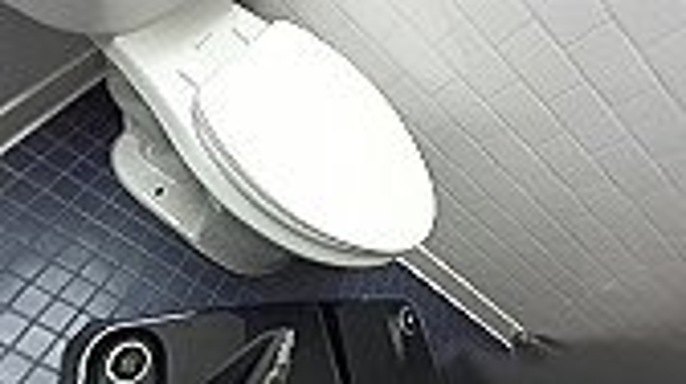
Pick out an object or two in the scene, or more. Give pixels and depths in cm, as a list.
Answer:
- white glossy ceramic toilet (149,59): 50.8 cm
- shut lid (316,132): 58.1 cm

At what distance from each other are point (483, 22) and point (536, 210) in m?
0.48

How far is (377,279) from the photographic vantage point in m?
1.19

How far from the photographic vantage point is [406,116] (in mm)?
824

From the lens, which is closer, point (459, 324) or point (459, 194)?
point (459, 194)

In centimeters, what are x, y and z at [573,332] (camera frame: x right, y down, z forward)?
(79.3, 44.0, 121.7)

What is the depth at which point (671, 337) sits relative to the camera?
1.03m

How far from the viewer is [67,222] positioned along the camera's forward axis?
2.486ft

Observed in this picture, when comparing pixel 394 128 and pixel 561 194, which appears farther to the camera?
pixel 561 194

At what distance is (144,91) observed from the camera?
509 mm

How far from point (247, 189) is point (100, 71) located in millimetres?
661

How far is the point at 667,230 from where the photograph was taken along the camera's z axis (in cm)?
79.8

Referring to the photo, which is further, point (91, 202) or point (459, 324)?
point (459, 324)

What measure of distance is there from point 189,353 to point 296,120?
15.31 inches

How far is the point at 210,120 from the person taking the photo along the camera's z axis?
0.48 m

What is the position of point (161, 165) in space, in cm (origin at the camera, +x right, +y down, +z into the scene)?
(-41.6, -8.6, 86.1)

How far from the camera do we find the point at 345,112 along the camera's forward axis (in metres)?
0.63

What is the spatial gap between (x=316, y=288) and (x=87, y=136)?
0.68m
